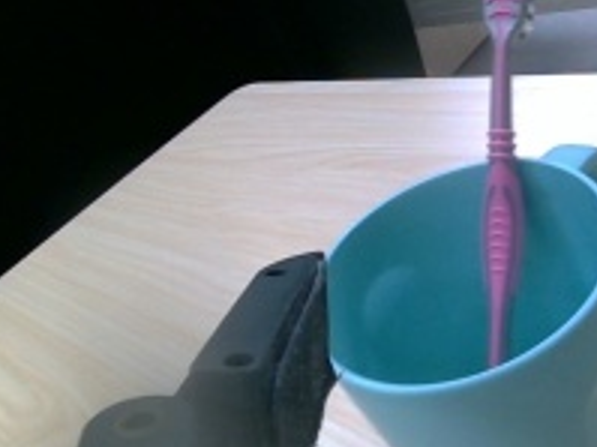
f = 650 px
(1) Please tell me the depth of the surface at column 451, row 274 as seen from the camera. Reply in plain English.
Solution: In camera coordinates, the surface at column 451, row 274 has a depth of 21.8 centimetres.
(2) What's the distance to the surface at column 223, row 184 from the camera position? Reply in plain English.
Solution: From the viewpoint of this photo, the surface at column 223, row 184 is 53.4 centimetres away.
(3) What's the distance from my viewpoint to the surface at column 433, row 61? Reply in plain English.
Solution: From the viewpoint of this photo, the surface at column 433, row 61 is 204.3 centimetres away.
